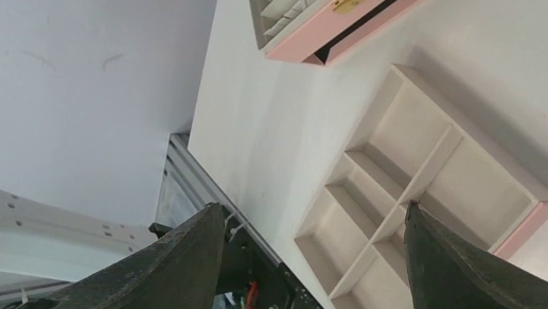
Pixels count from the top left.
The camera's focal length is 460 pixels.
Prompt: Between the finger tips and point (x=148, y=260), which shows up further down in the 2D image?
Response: In the 2D image, point (x=148, y=260) appears further down.

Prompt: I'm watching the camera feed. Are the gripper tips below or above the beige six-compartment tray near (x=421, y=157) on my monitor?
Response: The gripper tips appear below the beige six-compartment tray near (x=421, y=157) in the shot.

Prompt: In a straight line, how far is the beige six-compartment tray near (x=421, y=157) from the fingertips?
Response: Something like 25.3cm.

